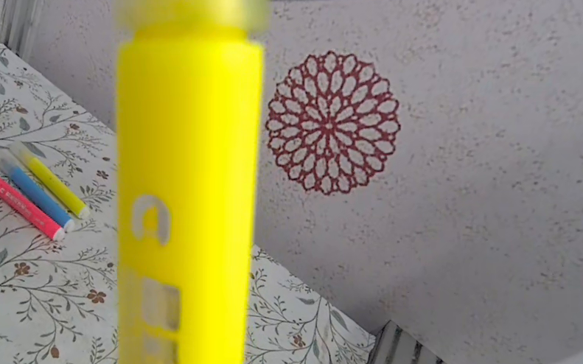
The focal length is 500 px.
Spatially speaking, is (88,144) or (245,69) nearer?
(245,69)

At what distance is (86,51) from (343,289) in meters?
0.529

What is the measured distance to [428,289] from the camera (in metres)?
0.677

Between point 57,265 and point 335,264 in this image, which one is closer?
point 57,265

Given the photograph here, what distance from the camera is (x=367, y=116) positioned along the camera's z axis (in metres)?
0.654

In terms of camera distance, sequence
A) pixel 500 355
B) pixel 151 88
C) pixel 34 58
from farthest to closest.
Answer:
pixel 34 58 > pixel 500 355 > pixel 151 88

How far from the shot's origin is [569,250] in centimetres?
61.6

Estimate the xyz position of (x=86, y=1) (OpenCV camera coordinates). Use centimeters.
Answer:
(-32.3, -26.5, 75.1)

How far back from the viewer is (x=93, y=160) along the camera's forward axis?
2.058 feet

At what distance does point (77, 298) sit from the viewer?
1.430ft

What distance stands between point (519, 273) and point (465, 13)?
0.279 metres

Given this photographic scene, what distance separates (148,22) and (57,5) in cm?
85.0

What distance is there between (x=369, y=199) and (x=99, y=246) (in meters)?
0.347

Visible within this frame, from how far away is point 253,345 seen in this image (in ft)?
1.704

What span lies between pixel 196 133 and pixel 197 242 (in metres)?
0.011

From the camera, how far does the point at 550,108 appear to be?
23.25 inches

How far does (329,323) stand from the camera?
0.623m

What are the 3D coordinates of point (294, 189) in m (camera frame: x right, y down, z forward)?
(-0.004, 0.012, 0.705)

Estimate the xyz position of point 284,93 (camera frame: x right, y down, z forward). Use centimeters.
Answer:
(-1.8, -10.7, 68.2)

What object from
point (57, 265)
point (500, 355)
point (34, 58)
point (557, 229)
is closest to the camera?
point (57, 265)

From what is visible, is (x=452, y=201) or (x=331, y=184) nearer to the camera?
(x=452, y=201)

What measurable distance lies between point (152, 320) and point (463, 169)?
61.4cm

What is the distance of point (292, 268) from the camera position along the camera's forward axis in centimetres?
72.9
